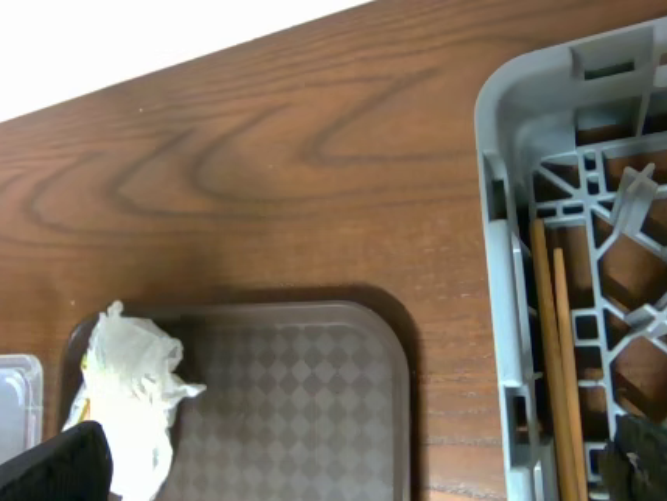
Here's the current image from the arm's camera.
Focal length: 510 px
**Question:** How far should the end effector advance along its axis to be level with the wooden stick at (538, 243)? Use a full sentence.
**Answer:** Along where the gripper points, the separation between its tips and the wooden stick at (538, 243) is 18.5 centimeters.

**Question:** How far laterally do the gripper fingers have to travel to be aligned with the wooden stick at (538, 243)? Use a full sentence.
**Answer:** To line the gripper up with the wooden stick at (538, 243), it needs to move 10.1 centimeters right.

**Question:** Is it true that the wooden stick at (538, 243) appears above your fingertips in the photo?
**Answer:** Yes.

